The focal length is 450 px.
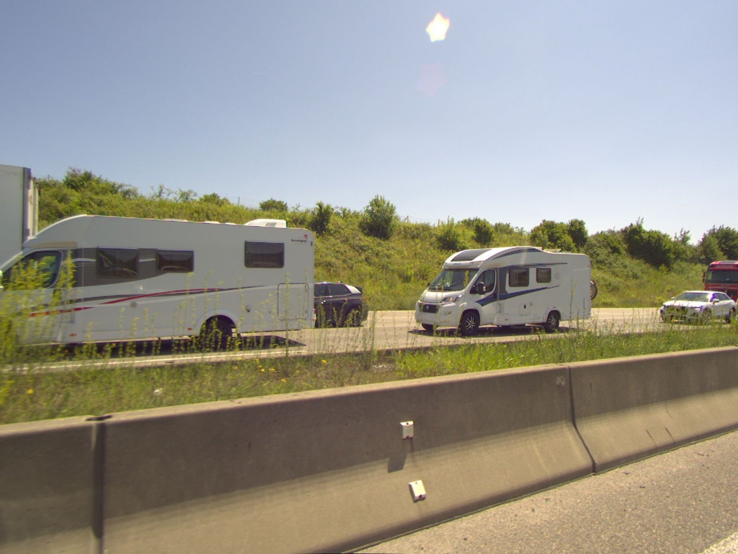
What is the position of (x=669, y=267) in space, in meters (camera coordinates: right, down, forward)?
(39.02, -1.22, 60.71)

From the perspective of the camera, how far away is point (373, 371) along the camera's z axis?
4.02 meters

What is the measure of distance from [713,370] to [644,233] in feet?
211

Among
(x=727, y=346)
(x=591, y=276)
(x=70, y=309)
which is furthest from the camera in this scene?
(x=591, y=276)

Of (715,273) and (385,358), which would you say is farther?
(715,273)

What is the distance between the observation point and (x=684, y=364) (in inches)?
199

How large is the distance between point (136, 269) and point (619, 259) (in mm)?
55205

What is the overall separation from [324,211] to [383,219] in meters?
5.69

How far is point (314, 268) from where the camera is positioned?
1121cm

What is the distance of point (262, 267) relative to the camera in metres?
10.5

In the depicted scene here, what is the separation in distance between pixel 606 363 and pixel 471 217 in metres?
52.1

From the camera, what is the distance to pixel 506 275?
14822mm

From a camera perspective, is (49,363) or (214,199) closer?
(49,363)

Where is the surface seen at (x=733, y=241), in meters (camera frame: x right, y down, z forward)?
(55.87, -5.22, 71.97)

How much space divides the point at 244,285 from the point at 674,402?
323 inches

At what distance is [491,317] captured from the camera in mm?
14739

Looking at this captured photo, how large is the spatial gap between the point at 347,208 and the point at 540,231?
23402 millimetres

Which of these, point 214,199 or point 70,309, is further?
point 214,199

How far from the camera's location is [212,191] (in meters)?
36.6

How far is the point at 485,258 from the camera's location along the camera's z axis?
14.6m

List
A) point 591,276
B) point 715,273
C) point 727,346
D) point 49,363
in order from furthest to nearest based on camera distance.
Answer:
point 715,273, point 591,276, point 49,363, point 727,346

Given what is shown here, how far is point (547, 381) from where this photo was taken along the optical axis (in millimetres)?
3795

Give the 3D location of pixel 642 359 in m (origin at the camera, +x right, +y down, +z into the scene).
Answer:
(2.71, 0.79, 4.61)
